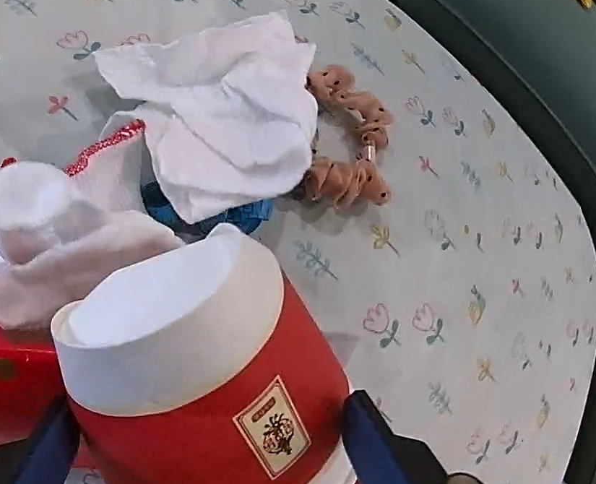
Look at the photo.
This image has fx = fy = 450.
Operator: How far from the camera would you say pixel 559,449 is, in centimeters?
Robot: Roughly 25.4 centimeters.
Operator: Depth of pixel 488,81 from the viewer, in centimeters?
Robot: Estimated at 67.2 centimeters.
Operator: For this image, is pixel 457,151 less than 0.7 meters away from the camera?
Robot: yes
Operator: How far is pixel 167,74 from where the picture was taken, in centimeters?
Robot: Roughly 18.7 centimeters.
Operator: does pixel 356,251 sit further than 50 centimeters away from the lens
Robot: no
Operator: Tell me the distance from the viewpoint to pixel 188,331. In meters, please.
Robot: Maybe 0.087 meters.
